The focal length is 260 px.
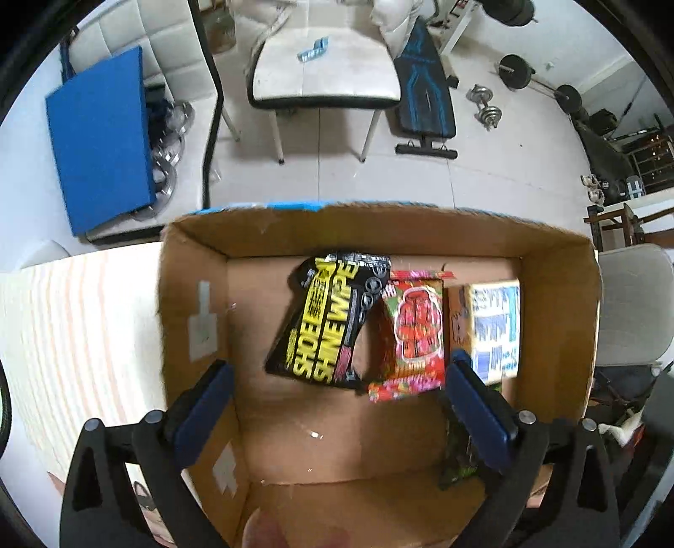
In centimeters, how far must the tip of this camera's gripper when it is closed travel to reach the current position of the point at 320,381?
8.1

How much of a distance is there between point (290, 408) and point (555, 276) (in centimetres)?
29.6

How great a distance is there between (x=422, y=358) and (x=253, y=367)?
0.145 meters

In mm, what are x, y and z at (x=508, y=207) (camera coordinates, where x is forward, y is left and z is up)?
(1053, -850, 390)

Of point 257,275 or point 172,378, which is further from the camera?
point 257,275

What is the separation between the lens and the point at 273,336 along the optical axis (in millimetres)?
216

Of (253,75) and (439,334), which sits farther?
(253,75)

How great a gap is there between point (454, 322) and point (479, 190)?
1100mm

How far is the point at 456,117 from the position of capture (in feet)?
3.383

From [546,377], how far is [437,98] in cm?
118.2

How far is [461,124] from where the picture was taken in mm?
1033

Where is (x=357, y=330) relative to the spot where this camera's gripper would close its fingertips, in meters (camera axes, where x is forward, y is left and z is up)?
(0.063, -0.015, 0.001)

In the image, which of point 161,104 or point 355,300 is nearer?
point 355,300

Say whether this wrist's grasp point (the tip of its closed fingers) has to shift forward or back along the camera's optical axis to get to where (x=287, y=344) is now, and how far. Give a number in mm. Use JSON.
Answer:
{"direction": "forward", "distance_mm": 66}

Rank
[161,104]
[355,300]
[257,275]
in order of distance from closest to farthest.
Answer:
1. [355,300]
2. [257,275]
3. [161,104]

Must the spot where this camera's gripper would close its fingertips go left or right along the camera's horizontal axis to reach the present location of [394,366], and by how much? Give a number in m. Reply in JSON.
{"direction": "right", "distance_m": 0.045}

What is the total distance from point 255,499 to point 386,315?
0.222m

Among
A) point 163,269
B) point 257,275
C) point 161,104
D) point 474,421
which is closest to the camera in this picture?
point 474,421

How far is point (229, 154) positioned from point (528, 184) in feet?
5.028

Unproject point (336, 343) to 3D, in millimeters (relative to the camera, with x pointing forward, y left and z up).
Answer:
(192, 1, -43)

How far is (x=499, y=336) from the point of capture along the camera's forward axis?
0.624 ft

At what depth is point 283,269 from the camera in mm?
218

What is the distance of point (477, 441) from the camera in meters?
0.069

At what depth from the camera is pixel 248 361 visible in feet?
0.696

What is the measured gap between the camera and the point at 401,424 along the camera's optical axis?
0.228 meters

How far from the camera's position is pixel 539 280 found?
221 millimetres

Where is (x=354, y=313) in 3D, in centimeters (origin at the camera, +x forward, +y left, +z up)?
(19.0, -1.1, -2.1)
